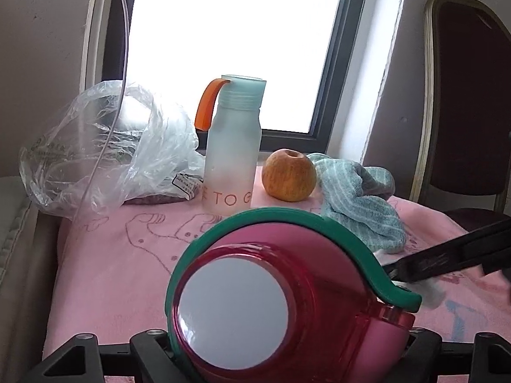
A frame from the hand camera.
### Exceeds 20 cm in width: the apple? Reply YES or NO.
NO.

### Can you see whether the pink printed cloth near [119, 261] or the teal striped cloth near [357, 193] is farther from the camera?
teal striped cloth

